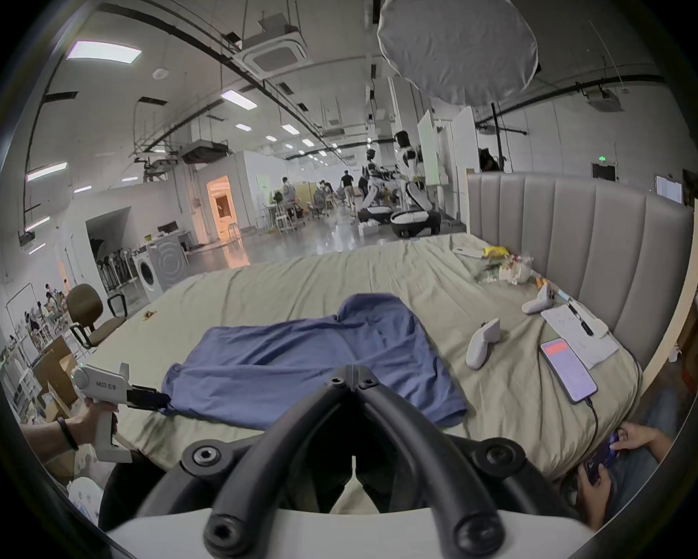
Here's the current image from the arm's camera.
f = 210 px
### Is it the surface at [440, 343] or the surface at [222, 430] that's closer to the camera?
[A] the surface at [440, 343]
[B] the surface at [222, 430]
[B]

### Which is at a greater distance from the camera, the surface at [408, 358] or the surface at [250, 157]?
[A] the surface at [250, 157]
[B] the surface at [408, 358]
[A]

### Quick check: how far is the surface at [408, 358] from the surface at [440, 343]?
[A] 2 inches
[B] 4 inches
[B]

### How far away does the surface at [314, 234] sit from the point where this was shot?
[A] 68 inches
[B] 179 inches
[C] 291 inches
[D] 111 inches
[B]

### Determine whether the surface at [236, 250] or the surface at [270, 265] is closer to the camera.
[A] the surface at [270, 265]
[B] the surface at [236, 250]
[A]

